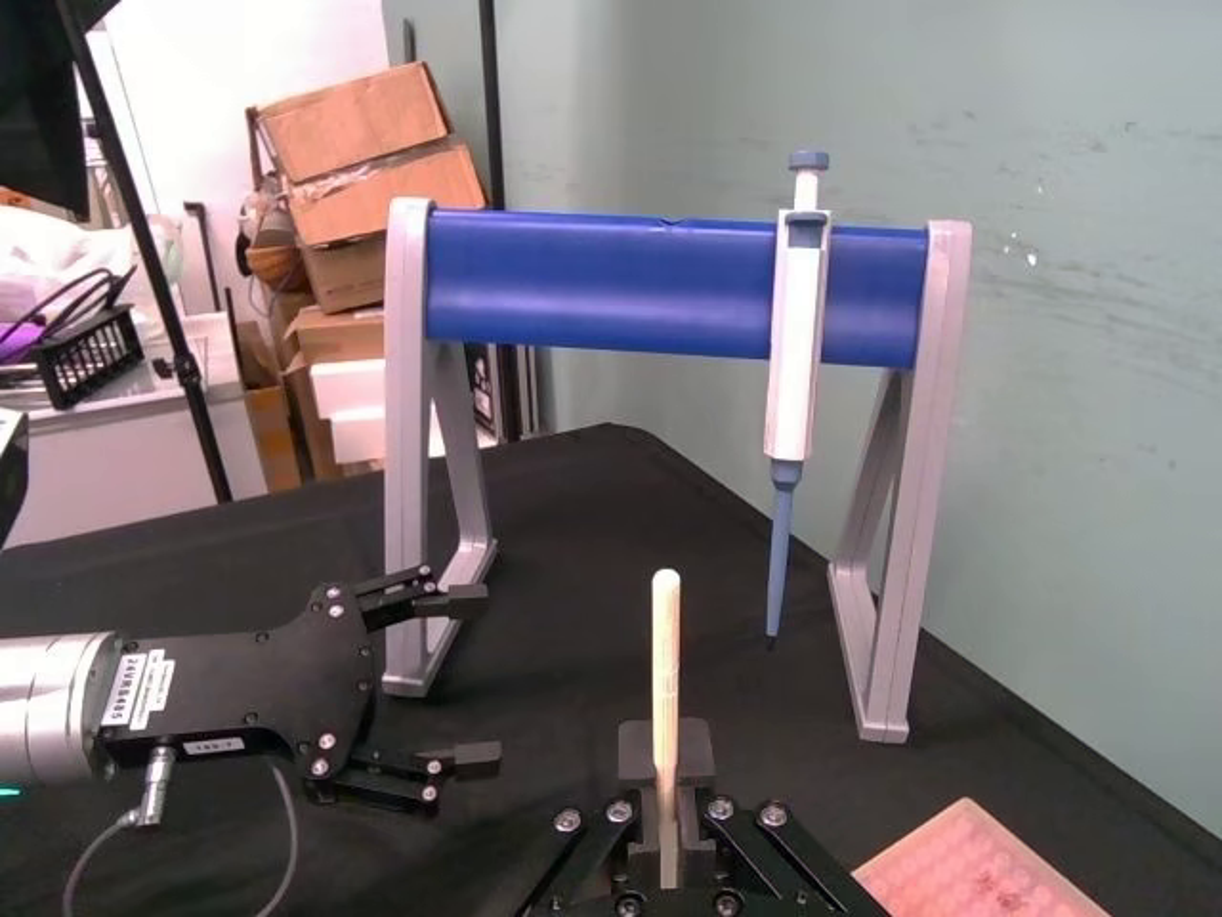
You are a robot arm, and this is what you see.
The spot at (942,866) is 5.4 cm above the table.
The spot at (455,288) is 23.3 cm above the table.
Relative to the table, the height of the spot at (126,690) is 11.9 cm.
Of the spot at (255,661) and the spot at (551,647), the spot at (255,661) is higher.
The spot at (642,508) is 0.0 cm above the table.
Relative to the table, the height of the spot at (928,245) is 26.4 cm.
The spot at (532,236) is 26.0 cm above the table.
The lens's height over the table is 33.0 cm.
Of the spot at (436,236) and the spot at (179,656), the spot at (436,236) is higher.
